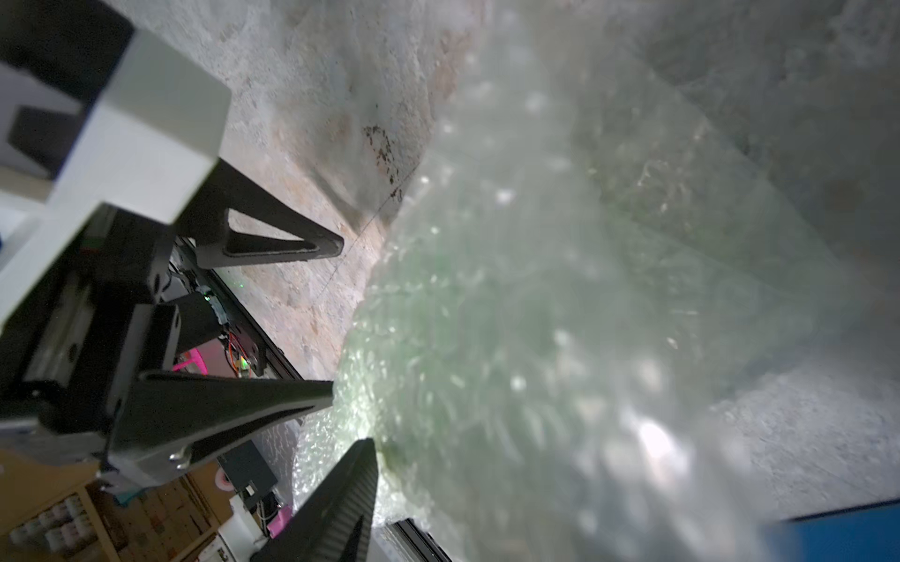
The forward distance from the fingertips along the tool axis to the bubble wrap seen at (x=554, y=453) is 0.8 cm.
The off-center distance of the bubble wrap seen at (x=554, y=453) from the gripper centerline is 3.1 cm to the right.
